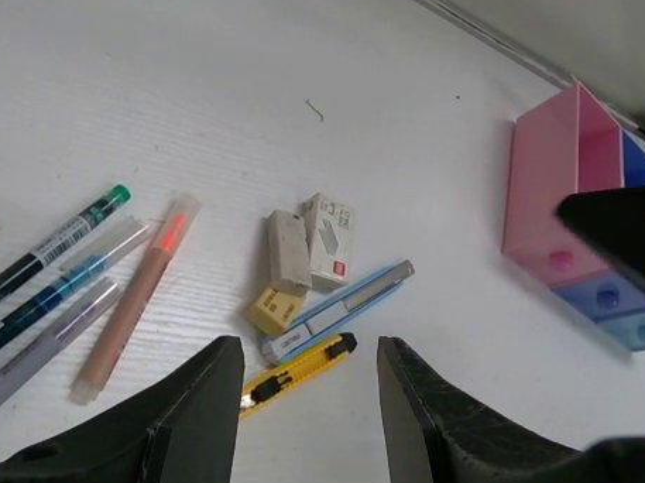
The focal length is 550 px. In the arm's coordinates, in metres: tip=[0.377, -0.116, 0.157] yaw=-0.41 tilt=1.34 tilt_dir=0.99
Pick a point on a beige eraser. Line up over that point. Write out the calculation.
Beige eraser: pixel (274, 309)
Going straight down, the gripper lands at: (135, 417)
Error right in the picture ≈ 0.062 m
Error up in the picture ≈ 0.062 m
Picture right, in the arm's axes = (cos(yaw), sin(yaw)) = (cos(-0.41), sin(-0.41)) = (0.917, -0.399)
Picture up, in the arm's axes = (-sin(yaw), cos(yaw)) = (0.399, 0.917)
Move = error right × picture right + error up × picture up = 0.062 × (0.917, -0.399) + 0.062 × (0.399, 0.917) = (0.082, 0.032) m
New position = tip + move = (0.377, -0.116) + (0.082, 0.032) = (0.459, -0.084) m
Distance to move = √(0.082² + 0.032²) = 0.088 m
Lined up to begin with (within 0.02 m)? 0.088 ≥ 0.02, so no
